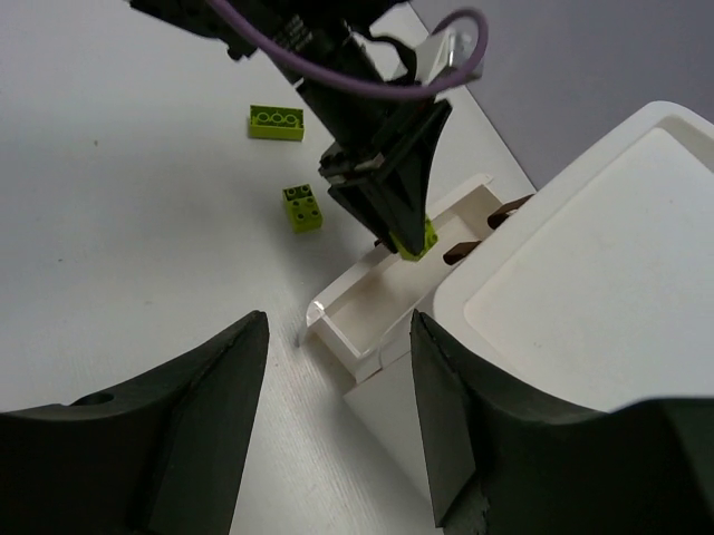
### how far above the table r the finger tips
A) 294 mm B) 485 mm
A) 294 mm

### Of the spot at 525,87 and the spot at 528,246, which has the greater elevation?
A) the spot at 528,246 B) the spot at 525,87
A) the spot at 528,246

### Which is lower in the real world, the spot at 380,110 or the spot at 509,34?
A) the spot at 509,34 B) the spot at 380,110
A) the spot at 509,34

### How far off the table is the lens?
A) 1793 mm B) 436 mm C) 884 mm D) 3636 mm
B) 436 mm

